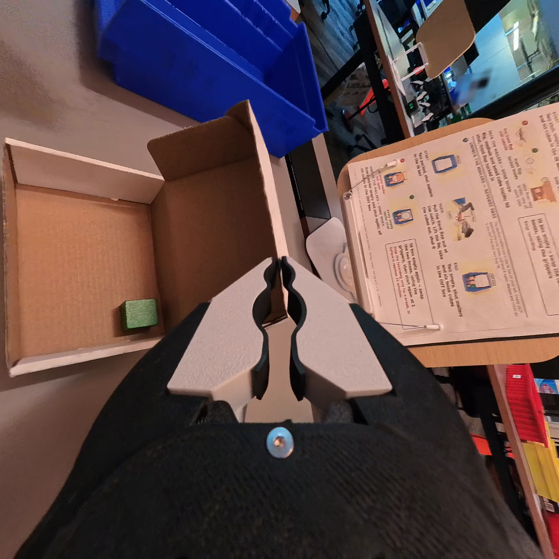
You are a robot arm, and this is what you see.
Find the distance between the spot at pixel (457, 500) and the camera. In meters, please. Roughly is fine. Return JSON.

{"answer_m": 0.04}

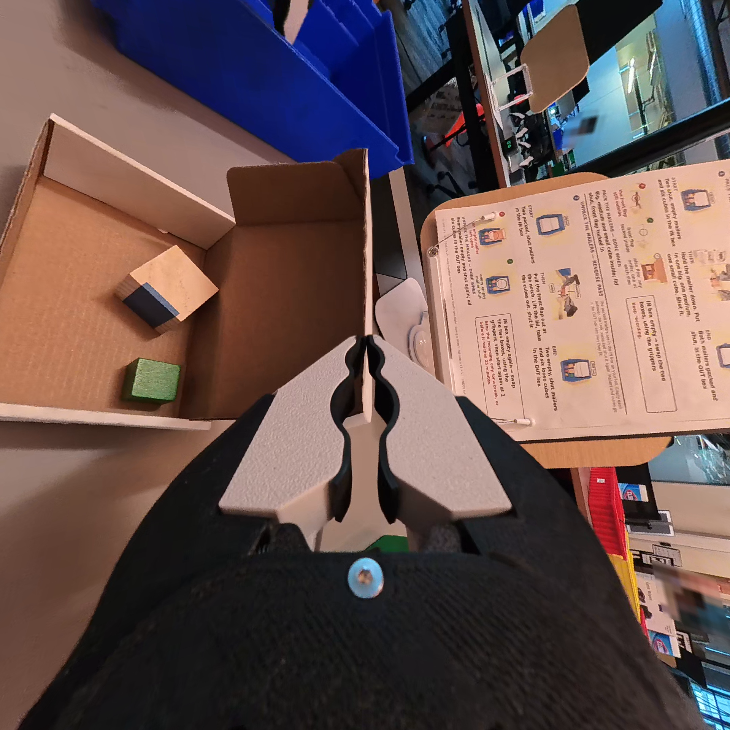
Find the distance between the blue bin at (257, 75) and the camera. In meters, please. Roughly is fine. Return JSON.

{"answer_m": 0.26}

